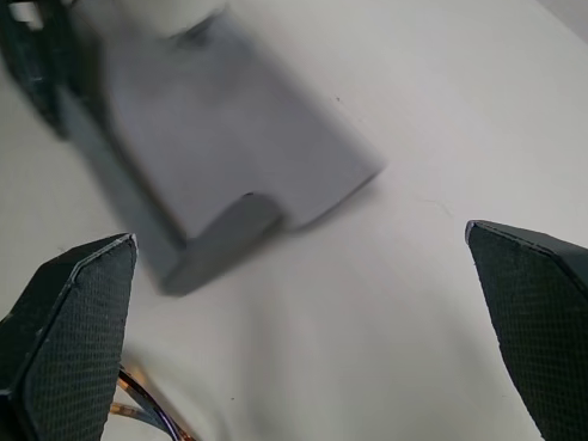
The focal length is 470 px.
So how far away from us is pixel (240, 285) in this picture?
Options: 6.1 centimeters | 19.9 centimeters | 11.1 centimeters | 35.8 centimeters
19.9 centimeters
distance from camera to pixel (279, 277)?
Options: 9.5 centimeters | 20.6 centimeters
20.6 centimeters
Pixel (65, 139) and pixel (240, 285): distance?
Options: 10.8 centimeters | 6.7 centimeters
10.8 centimeters
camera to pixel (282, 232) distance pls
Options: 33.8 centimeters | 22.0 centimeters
22.0 centimeters
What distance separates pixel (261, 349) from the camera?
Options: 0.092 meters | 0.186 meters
0.186 meters
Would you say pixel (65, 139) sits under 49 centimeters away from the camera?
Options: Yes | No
Yes
